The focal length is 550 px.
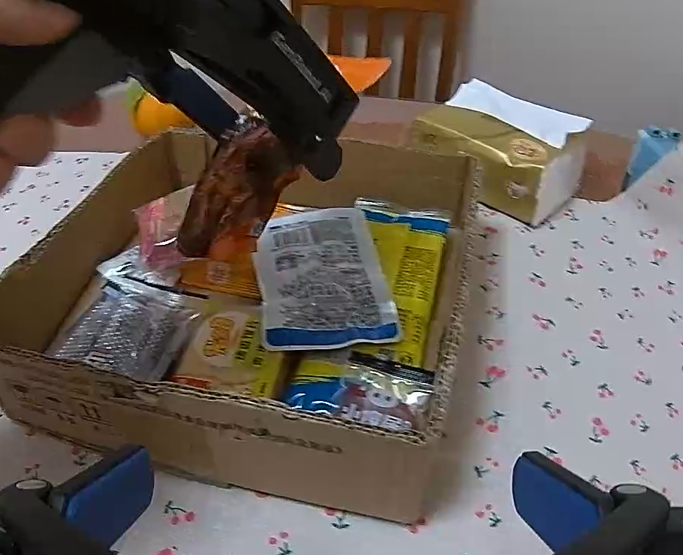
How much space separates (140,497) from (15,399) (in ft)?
0.665

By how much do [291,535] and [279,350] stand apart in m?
0.096

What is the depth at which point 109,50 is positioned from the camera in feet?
0.454

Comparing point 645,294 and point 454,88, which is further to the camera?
point 454,88

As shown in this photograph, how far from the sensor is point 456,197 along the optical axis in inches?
16.08

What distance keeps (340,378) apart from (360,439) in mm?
77

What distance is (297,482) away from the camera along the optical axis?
0.243 metres

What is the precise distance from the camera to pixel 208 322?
309mm

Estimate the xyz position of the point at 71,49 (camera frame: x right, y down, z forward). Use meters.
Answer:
(-0.071, -0.062, 0.128)

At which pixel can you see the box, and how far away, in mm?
(235,447), 235 mm

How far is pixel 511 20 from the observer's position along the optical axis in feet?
3.675

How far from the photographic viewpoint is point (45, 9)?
113 mm

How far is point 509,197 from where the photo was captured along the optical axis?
0.441 meters

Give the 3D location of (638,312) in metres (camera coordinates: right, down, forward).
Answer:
(0.219, 0.022, 0.370)

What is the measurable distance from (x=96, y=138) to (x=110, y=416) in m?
0.442

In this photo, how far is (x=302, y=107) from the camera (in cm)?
18.1

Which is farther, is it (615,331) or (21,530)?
(615,331)
